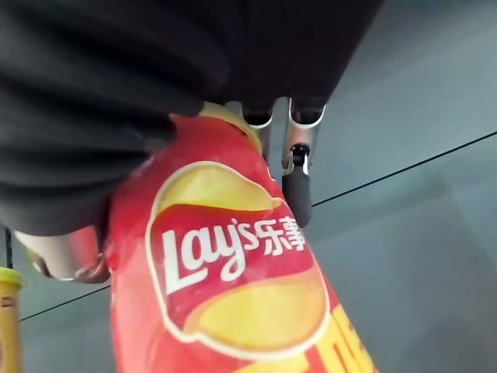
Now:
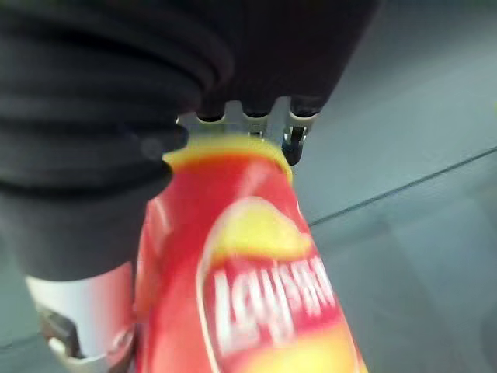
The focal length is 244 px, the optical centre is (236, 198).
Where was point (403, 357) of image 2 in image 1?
[457, 332]
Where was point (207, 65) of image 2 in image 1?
on the gripper
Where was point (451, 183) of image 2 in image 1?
out of view
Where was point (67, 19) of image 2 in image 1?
on the gripper
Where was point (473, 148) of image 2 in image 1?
out of view
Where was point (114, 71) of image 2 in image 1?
on the gripper
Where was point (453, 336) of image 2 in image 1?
out of view
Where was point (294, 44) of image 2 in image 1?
on the gripper
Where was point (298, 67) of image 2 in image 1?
on the gripper
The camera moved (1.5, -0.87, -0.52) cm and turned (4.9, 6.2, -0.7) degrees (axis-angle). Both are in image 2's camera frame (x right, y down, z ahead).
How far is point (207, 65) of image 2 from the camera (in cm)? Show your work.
Same point in image 1: it moves with the camera, so can't triangulate
Depth by eye ≈ 5.6 cm
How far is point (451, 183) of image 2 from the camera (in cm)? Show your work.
Same point in image 1: out of view, so can't triangulate
Depth by eye ≈ 27.5 cm
